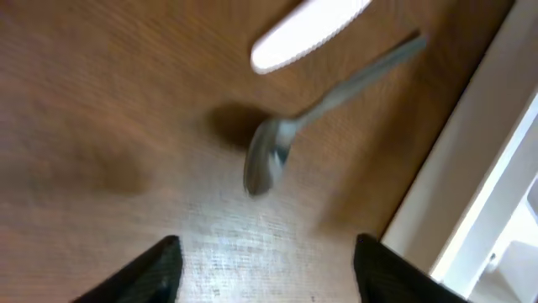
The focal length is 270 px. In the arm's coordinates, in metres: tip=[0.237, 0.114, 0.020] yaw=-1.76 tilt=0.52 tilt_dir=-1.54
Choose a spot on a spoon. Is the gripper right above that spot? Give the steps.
Spoon: pixel (267, 160)
Spot straight below the gripper: (228, 201)
Offset right in the image ≈ 0.012 m
Offset up in the image ≈ 0.024 m
Image right, in the arm's axes = (cos(yaw), sin(yaw)) = (cos(-1.76), sin(-1.76)) = (-0.188, -0.982)
Image up, in the arm's axes = (-sin(yaw), cos(yaw)) = (0.982, -0.188)
Move = offset right × image right + offset up × image up = 0.012 × (-0.188, -0.982) + 0.024 × (0.982, -0.188) = (0.021, -0.016) m
New position = tip + move = (0.237, 0.114) + (0.021, -0.016) = (0.258, 0.098) m
Distance to move = √(0.021² + (-0.016)²) = 0.026 m
Lined up (within 0.02 m)? 0.026 ≥ 0.02, so no
